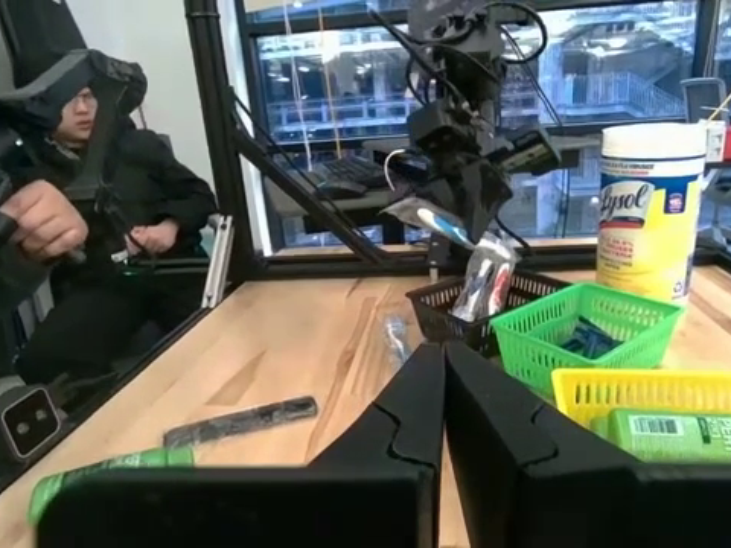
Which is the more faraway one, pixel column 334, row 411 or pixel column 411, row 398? pixel column 334, row 411
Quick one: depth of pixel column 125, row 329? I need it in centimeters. 144.7
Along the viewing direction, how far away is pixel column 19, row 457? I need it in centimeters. 40.2
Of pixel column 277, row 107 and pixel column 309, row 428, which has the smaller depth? pixel column 309, row 428
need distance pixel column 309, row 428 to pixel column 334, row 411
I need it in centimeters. 2.8
